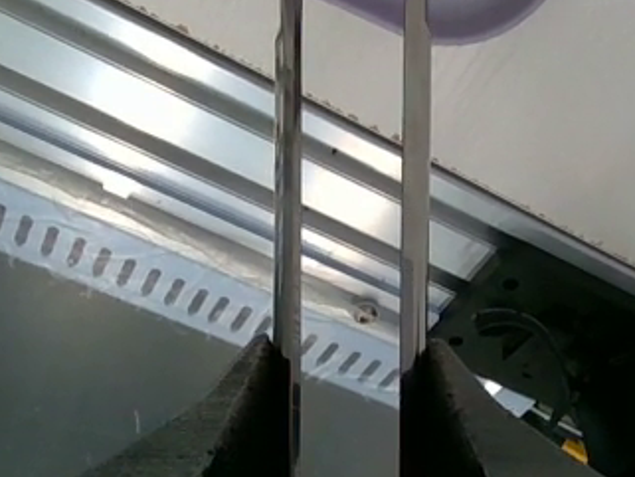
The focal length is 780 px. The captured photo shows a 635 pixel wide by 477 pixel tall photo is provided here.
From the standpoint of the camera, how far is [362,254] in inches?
12.74

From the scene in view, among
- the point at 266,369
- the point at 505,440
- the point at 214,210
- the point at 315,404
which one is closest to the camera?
the point at 505,440

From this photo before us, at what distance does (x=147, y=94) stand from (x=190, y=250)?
73 millimetres

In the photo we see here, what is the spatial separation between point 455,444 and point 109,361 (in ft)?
1.00

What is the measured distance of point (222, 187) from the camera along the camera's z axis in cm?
30.7

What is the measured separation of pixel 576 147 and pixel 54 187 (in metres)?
0.20

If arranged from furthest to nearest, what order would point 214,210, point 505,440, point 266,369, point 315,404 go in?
point 315,404 > point 214,210 > point 266,369 > point 505,440

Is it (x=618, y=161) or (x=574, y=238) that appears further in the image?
(x=574, y=238)

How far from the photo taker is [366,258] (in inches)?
12.76

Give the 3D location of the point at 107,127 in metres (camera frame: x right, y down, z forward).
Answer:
(-0.077, -0.041, 0.294)

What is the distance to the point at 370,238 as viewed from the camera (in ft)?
1.04

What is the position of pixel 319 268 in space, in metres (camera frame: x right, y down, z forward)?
(0.001, 0.013, 0.329)

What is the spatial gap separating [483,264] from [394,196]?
0.05 meters

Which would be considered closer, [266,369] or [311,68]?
[266,369]

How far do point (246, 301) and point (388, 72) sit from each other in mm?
127

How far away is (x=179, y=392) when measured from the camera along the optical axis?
0.39m

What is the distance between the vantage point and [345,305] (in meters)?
0.34

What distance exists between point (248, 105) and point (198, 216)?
0.185 ft

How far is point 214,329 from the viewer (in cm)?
35.8

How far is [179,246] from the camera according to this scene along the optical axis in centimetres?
32.8

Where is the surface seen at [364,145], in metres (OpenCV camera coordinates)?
(0.018, -0.035, 0.290)

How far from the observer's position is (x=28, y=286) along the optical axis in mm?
349

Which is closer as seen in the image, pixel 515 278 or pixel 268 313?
pixel 515 278
